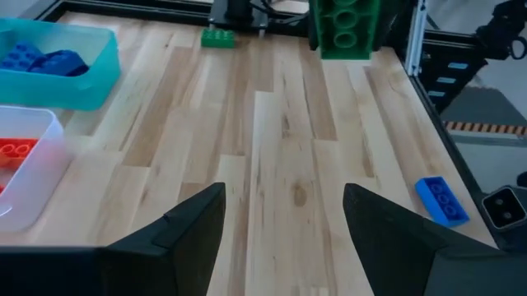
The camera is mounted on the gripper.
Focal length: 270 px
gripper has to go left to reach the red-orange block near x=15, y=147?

yes

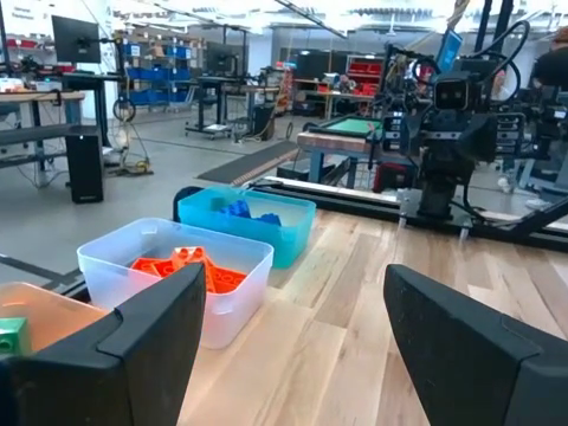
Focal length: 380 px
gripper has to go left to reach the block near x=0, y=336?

yes

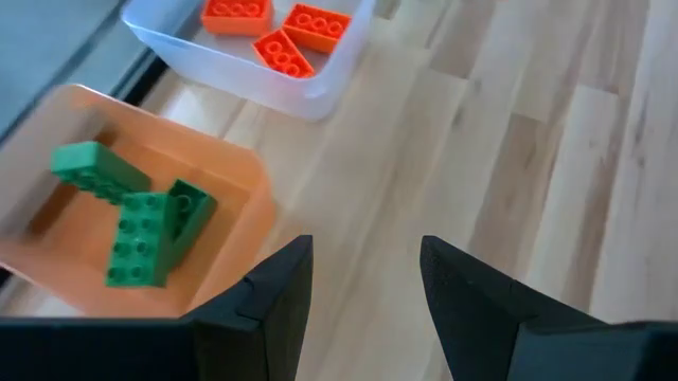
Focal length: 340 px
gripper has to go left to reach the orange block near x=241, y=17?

yes

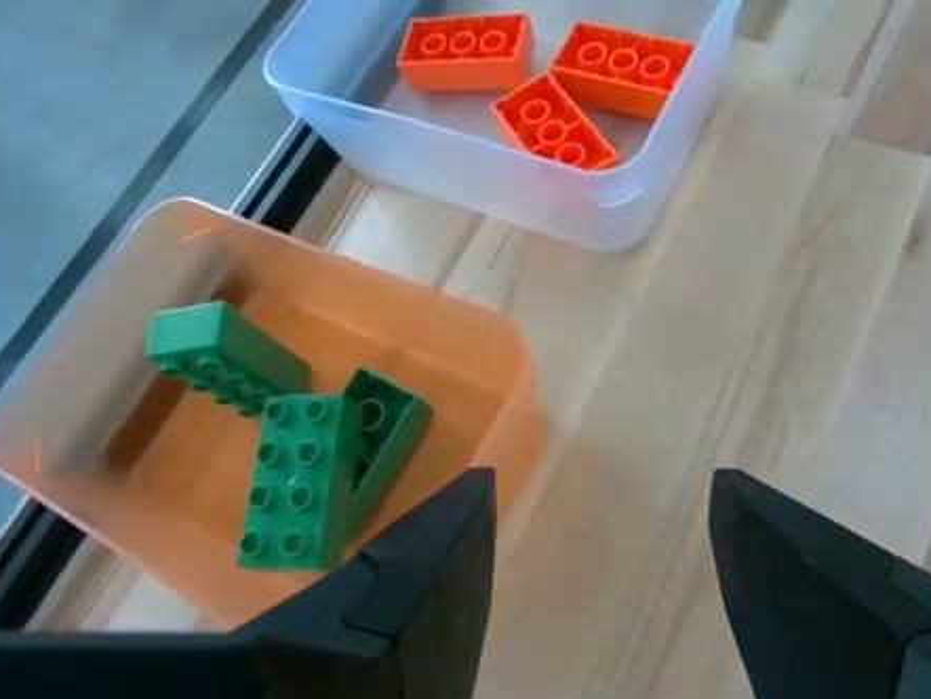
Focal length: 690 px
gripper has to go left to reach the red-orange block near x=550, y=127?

yes

